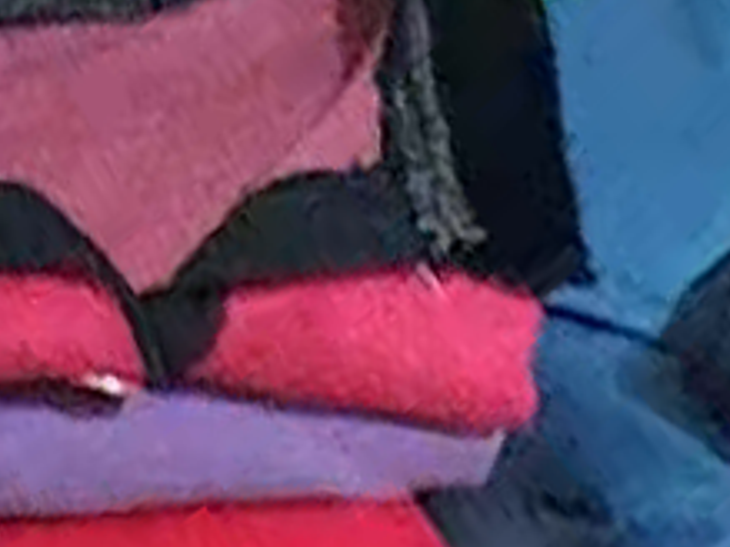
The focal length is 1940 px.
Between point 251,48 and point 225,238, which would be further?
point 251,48

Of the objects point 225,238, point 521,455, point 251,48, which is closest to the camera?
point 225,238

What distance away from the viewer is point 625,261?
80.6 centimetres

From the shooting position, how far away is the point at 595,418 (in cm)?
77.7

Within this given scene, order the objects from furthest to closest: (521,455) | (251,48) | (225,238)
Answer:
(521,455) > (251,48) > (225,238)

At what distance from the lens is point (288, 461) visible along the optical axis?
584mm

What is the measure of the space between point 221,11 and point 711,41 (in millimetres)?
334

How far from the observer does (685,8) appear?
914mm

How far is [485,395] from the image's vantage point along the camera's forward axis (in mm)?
583

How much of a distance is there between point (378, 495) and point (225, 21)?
159mm

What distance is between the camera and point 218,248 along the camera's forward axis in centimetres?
53.3

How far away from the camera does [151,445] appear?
567 millimetres

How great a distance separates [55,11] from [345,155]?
12.9 centimetres

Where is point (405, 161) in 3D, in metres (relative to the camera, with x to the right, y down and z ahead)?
(0.011, -0.032, 0.563)

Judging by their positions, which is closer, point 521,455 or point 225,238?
point 225,238

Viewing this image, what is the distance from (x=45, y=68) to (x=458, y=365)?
0.530 ft

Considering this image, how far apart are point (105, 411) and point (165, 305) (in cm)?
4.5

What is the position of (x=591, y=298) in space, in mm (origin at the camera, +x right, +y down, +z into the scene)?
(88, 9, 793)

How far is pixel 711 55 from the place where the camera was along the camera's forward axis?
89.6 centimetres

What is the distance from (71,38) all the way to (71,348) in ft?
0.469

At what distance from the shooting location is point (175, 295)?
0.531 meters

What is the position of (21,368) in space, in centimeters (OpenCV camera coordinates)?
(-9.2, 2.6, 52.2)
